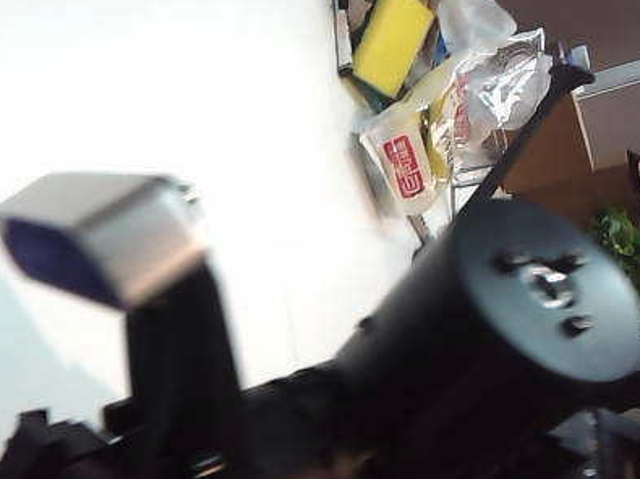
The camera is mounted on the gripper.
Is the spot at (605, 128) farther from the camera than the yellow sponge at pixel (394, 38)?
yes

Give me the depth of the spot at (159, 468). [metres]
That's 0.174m.

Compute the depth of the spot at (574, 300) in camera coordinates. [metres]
I'd say 0.195m.

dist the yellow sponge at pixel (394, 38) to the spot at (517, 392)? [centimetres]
The distance is about 72.6cm.

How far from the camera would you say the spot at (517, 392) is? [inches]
7.1in or so.

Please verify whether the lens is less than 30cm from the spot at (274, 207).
no

